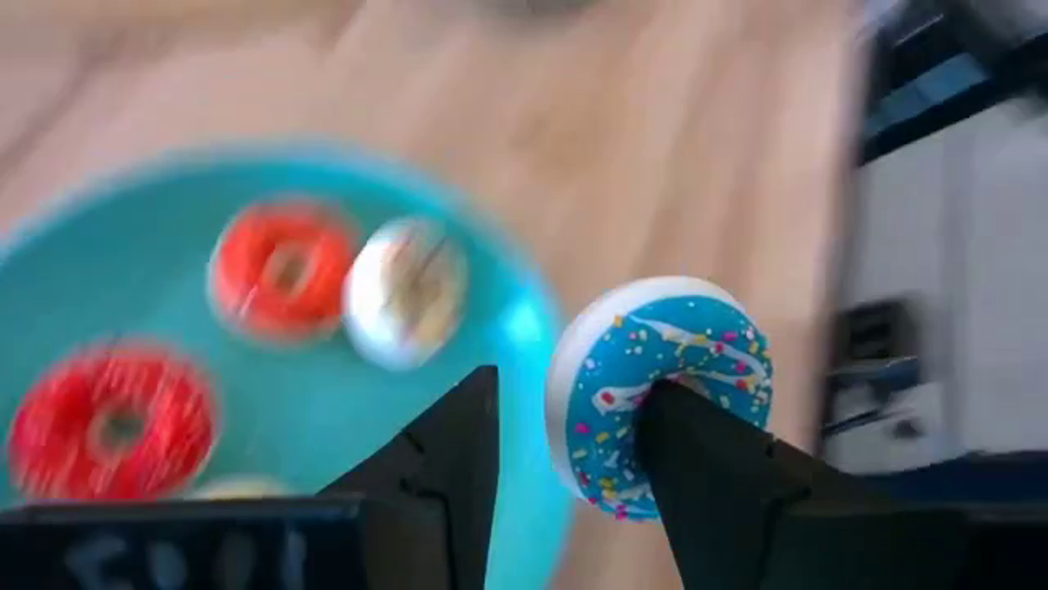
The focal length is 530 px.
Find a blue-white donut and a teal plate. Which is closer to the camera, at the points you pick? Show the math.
Blue-white donut: pixel (667, 328), depth ≈ 9.2 cm
Teal plate: pixel (103, 267), depth ≈ 16.3 cm
Compare the depths: 9.2 < 16.3
Answer: blue-white donut
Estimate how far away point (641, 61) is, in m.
0.292
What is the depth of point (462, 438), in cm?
7.4
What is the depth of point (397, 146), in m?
0.220
